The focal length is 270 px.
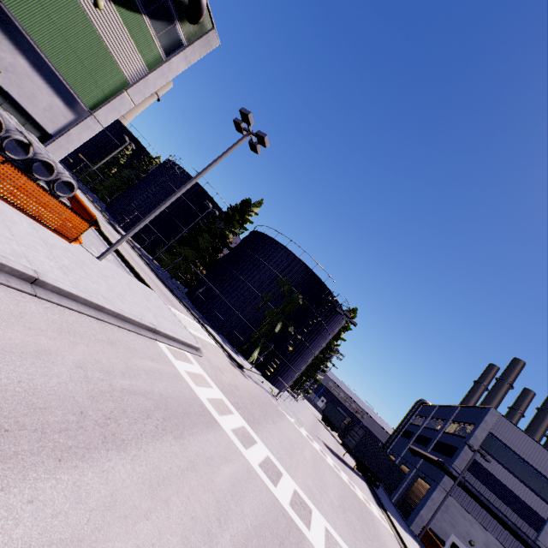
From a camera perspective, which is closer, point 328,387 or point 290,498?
point 290,498

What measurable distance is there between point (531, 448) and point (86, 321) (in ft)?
135

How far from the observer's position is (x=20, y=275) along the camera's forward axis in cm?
612

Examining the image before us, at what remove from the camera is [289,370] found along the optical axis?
31969mm

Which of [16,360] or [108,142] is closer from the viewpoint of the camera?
[16,360]

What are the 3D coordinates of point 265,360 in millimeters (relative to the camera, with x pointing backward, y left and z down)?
(-29719, 975, 9334)

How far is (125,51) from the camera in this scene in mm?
15945

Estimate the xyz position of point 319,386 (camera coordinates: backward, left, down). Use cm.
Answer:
(-7669, -1282, 3151)

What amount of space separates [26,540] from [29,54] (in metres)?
19.6

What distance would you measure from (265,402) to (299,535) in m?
12.4

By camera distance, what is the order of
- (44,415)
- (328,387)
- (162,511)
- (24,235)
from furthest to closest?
(328,387) → (24,235) → (162,511) → (44,415)

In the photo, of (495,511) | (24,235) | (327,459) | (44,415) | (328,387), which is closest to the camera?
(44,415)

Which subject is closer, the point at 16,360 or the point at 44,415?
the point at 44,415

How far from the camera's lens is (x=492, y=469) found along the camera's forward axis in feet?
91.5

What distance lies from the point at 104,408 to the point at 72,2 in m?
19.0

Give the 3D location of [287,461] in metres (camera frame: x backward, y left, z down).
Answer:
(-11.98, -0.58, 8.18)

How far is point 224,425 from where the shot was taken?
9.32 meters

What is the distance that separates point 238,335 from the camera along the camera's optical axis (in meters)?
26.7

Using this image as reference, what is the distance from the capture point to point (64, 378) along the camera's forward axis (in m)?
4.87

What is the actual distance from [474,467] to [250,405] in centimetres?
2863

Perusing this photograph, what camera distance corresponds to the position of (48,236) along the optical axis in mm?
9422

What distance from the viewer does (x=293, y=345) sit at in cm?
3097

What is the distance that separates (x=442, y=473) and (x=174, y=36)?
1762 inches
